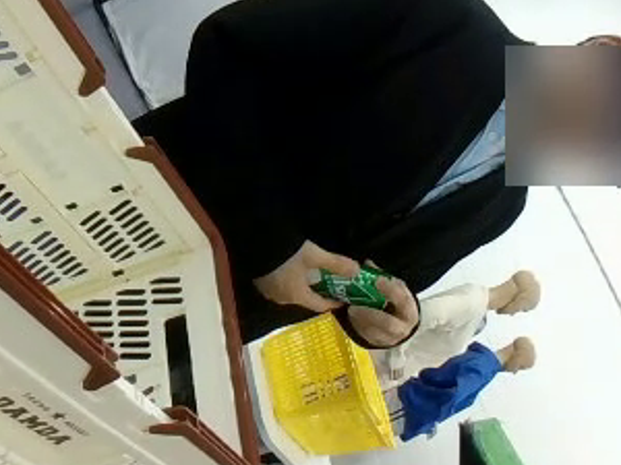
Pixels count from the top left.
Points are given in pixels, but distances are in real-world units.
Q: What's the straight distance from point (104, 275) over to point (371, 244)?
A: 42.9 cm.
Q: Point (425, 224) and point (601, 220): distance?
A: 300.5 cm.
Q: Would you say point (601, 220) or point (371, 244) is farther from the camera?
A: Point (601, 220).
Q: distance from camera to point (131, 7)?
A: 335.8 cm.
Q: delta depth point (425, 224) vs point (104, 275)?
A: 31.8 cm.
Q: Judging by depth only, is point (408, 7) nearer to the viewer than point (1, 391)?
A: Nope.
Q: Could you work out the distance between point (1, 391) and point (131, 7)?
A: 327.4 cm.
